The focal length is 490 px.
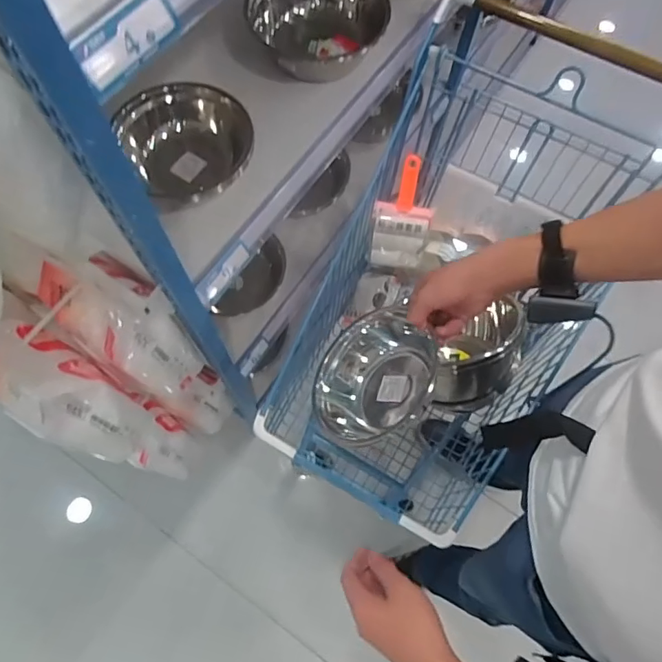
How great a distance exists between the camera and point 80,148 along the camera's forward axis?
378mm

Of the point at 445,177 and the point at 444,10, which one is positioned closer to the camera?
the point at 444,10

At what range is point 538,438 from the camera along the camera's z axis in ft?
1.782

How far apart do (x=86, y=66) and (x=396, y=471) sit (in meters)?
0.849

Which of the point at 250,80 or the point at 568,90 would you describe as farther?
the point at 250,80

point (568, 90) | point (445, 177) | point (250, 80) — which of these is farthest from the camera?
point (445, 177)

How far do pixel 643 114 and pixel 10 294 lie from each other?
0.986 m

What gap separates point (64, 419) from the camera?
59.9cm

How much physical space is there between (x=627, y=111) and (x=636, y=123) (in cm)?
2.2

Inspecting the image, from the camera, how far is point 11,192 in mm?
393

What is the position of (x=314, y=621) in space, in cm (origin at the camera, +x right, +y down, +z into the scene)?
(-4.1, 73.6, 125.6)

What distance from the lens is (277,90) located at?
860 millimetres

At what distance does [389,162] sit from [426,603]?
0.744m

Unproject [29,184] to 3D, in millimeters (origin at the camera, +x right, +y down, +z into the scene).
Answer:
(-239, -116, 392)

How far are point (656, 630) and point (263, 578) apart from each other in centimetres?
117.6

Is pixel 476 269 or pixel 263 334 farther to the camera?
pixel 263 334

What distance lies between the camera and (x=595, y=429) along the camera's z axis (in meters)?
0.445

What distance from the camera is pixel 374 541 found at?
131.0 centimetres

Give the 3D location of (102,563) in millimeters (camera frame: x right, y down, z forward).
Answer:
(-967, 987, 2097)

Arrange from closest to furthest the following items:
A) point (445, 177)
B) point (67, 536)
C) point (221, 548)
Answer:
point (445, 177) → point (221, 548) → point (67, 536)

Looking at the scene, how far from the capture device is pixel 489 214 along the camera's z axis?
3.212ft

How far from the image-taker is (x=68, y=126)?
14.10 inches

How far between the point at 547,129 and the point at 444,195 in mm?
221
